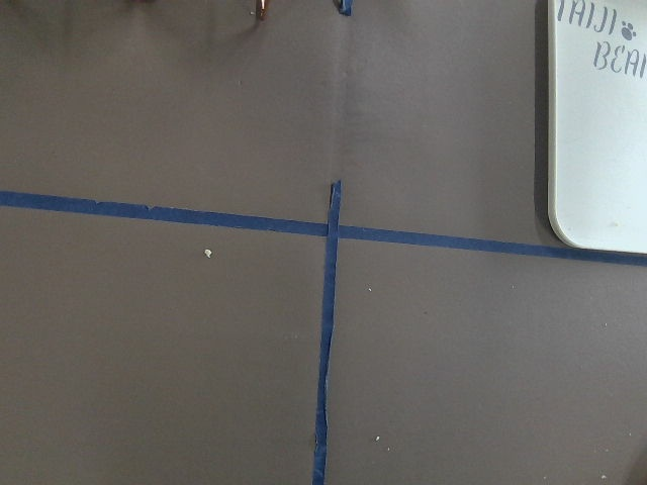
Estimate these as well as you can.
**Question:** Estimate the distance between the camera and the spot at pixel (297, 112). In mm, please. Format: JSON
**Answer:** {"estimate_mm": 359}

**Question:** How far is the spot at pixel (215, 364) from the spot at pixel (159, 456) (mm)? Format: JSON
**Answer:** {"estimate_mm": 69}

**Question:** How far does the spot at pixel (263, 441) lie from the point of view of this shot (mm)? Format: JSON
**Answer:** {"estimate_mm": 336}

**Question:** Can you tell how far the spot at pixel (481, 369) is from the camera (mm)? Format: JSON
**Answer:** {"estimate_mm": 395}

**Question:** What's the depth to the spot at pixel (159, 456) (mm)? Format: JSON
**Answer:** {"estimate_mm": 314}

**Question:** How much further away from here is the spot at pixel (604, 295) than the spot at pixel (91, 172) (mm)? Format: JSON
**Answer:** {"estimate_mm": 129}

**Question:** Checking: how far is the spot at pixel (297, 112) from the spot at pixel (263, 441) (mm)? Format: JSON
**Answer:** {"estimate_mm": 244}

